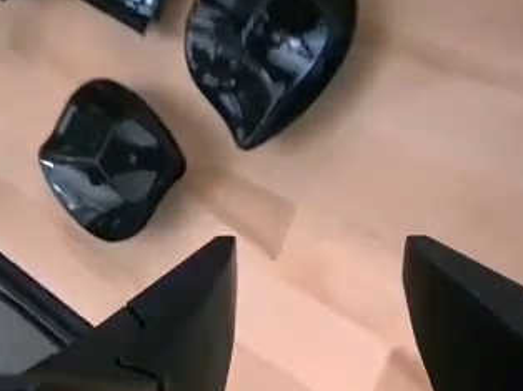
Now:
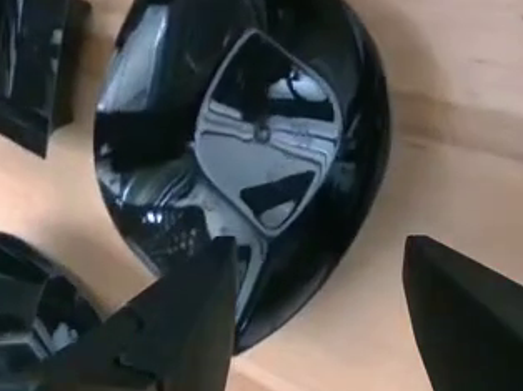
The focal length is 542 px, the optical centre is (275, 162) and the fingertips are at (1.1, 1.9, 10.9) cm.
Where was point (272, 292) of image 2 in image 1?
[274, 122]
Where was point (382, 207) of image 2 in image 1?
[341, 80]
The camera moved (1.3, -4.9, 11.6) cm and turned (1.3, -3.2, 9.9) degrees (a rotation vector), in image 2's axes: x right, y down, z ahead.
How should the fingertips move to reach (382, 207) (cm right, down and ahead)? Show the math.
In image 1: (341, 80)
Lens distortion: small
Without the rotation = (341, 80) rotated by (-1.3, 3.2, -9.9) degrees = (357, 79)
Parallax in y = 79 − 207 = -128 px
Pixels from centre = 79 − 162 = -83 px
Depth = (focal length × move down − pixels from centre × move ahead) ÷ parallax = (542 × (-4.9) − (-83) × 11.6) ÷ (-128) = (-2655.8 − (-962.8)) ÷ (-128) = -1693 ÷ (-128) = 13.2 cm
Right of the camera = (x − centre x) × depth ÷ focal length = (382 − 275) × 13.2 ÷ 542 = 2.6 cm
Down from the camera = (y − centre y) × depth ÷ focal length = (207 − 162) × 13.2 ÷ 542 = 1.1 cm
From the fingertips = (right, down, depth) − fingertips = (2.6, 1.1, 13.2) − (1.1, 1.9, 10.9) = (1.5, -0.8, 2.3) cm
If I closed now, would that point be between the fingertips? no
